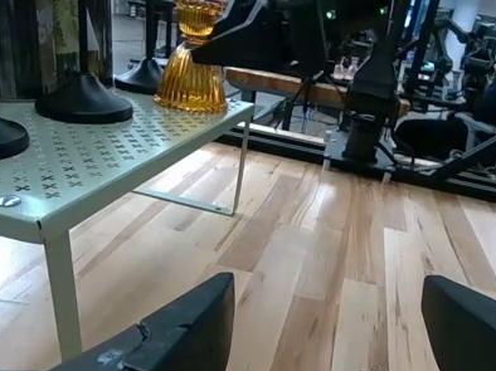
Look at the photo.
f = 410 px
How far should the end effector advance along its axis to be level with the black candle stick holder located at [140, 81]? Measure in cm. 35.1 cm
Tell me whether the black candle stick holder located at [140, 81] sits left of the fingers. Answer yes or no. yes
